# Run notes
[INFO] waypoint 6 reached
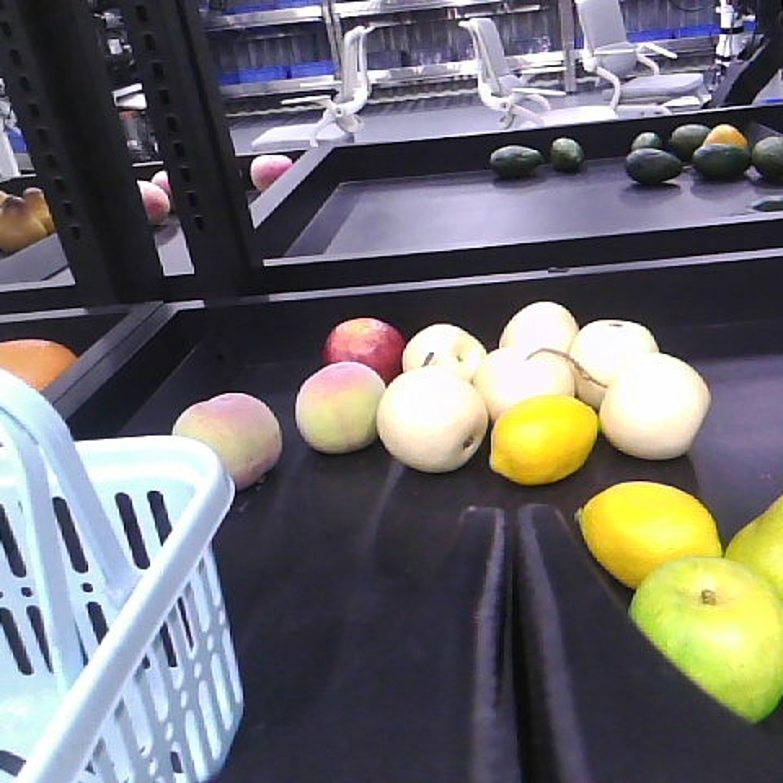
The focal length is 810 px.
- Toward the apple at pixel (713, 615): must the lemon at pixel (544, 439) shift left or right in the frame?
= right
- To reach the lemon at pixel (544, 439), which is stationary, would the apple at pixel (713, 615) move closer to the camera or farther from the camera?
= farther
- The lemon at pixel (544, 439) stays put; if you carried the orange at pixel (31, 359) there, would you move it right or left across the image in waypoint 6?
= right
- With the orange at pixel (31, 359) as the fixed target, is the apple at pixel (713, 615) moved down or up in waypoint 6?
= up
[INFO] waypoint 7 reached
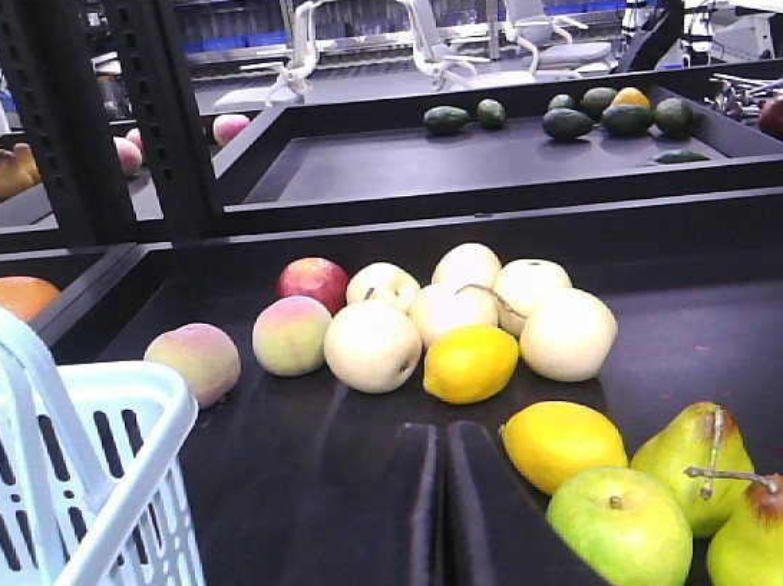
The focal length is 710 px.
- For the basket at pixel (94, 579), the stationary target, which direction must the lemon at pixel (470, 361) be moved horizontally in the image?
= left
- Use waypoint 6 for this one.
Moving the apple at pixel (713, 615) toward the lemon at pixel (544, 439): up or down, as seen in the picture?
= up
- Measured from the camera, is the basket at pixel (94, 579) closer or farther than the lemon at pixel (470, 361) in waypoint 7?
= closer
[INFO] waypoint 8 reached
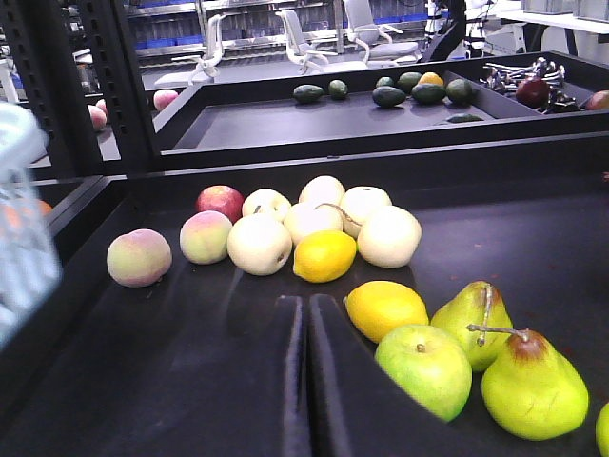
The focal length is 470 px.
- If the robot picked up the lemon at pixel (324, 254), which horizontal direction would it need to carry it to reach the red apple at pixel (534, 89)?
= right
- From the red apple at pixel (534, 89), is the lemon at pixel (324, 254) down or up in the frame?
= down
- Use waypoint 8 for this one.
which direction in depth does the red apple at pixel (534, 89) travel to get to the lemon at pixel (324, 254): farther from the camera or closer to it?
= closer
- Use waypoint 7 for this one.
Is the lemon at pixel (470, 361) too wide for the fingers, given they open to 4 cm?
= Yes.
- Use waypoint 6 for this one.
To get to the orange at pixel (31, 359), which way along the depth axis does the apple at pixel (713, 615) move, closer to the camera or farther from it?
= farther
